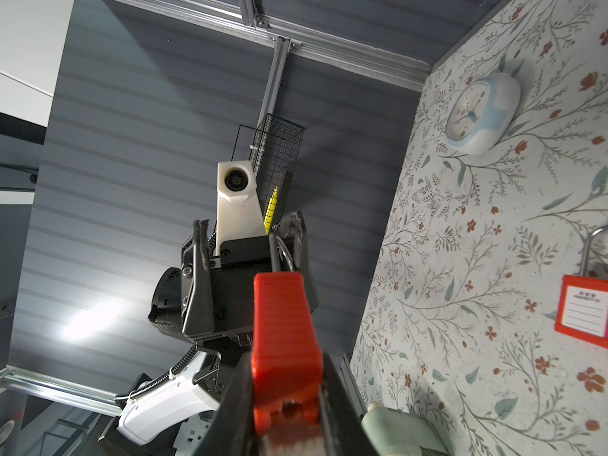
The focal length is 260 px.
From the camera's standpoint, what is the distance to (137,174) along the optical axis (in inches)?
25.74

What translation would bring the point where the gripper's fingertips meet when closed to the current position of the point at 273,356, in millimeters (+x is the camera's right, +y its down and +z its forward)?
(-2, -14, -22)

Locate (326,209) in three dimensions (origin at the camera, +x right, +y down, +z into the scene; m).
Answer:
(0.058, -0.048, 0.706)

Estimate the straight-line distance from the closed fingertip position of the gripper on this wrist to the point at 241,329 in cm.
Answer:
9.4

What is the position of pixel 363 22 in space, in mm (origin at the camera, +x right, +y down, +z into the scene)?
(133, -432, 575)

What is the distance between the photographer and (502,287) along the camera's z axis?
304mm

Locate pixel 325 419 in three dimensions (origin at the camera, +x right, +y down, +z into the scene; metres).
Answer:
(0.005, 0.042, 0.061)

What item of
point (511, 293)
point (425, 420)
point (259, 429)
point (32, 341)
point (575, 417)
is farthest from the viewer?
point (32, 341)

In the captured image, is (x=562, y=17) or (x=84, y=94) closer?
(x=562, y=17)

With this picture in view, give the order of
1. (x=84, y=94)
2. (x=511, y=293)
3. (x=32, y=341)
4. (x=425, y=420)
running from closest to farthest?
(x=511, y=293) < (x=425, y=420) < (x=84, y=94) < (x=32, y=341)

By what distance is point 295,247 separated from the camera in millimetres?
159

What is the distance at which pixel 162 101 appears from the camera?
644mm

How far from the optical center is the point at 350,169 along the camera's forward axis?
2.306 feet

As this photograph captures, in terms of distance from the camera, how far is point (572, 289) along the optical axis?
0.220 m

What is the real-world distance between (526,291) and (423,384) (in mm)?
200

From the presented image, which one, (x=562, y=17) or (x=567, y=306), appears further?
(x=562, y=17)

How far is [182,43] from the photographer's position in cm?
63.8

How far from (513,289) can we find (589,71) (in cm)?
21.5

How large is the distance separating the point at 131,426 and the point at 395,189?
0.709 metres

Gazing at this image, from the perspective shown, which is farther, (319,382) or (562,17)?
(562,17)

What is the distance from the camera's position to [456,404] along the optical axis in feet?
1.072

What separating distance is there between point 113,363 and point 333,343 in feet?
2.024

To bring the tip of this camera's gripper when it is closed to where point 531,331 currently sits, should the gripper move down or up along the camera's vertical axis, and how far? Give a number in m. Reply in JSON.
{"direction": "down", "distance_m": 0.044}

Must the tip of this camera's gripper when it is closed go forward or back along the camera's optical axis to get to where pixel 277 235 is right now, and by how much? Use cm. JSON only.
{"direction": "forward", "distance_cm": 11.6}

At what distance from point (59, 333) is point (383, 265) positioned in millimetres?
888

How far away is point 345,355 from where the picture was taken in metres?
0.725

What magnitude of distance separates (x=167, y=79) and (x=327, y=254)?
1.996ft
